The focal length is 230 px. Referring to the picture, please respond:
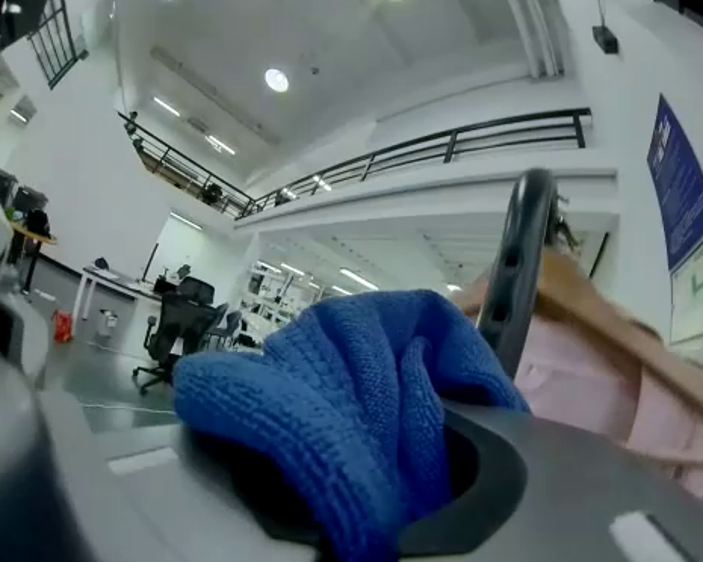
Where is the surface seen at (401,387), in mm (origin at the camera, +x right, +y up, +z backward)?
(17, -39, -77)

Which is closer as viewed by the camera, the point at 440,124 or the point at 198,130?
the point at 440,124

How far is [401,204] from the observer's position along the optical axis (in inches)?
81.13

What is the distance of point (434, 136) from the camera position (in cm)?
232.3

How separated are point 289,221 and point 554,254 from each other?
3886 mm

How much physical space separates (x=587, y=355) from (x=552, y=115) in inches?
105.32

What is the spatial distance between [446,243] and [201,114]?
6883mm

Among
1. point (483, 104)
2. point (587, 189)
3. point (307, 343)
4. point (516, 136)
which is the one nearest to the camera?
point (307, 343)

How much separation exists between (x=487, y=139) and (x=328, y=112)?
3658 millimetres

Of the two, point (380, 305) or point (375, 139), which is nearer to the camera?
point (380, 305)

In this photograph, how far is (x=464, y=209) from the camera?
5.081 ft

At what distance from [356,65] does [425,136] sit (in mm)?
2189

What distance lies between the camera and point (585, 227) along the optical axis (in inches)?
39.30

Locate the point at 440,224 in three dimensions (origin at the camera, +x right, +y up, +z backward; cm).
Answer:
(75.8, 49.2, -182.8)

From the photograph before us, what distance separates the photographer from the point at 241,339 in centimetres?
355.0

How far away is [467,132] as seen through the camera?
203.0 centimetres

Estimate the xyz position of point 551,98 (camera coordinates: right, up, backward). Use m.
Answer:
(2.067, 2.009, -1.472)

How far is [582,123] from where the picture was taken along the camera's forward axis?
45.76 inches

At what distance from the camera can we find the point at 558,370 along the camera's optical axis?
0.426 ft

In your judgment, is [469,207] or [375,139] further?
[375,139]

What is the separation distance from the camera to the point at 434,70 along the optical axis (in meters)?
2.642

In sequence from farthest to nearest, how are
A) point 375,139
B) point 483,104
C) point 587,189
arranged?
point 375,139
point 483,104
point 587,189

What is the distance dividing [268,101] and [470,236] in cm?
512.1
